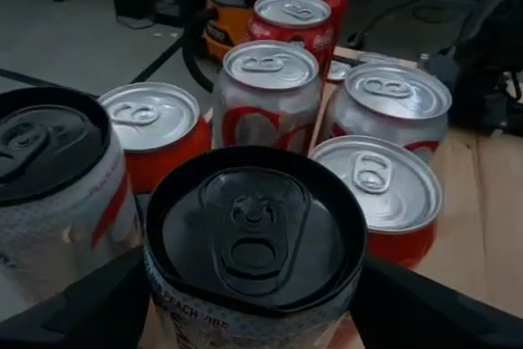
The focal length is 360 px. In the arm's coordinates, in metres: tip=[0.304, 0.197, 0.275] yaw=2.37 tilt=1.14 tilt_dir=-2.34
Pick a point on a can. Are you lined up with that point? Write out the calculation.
Can: at (248, 254)
Spot straight below the gripper: (251, 264)
Offset right in the picture ≈ -0.002 m
Offset up in the picture ≈ -0.013 m (measured parallel to the ground, though from here the point appears above the landing spot)
Picture right, in the arm's axes = (cos(yaw), sin(yaw)) = (cos(2.37), sin(2.37)) = (-0.717, 0.697)
Picture up, in the arm's axes = (-sin(yaw), cos(yaw)) = (-0.697, -0.717)
Move = offset right × picture right + offset up × picture up = -0.002 × (-0.717, 0.697) + (-0.013) × (-0.697, -0.717) = (0.010, 0.008) m
Target = tip + move = (0.304, 0.197) + (0.010, 0.008) = (0.314, 0.205) m
Distance to move = √(0.010² + 0.008²) = 0.013 m
Lined up (within 0.02 m)? 0.013 < 0.02, so yes
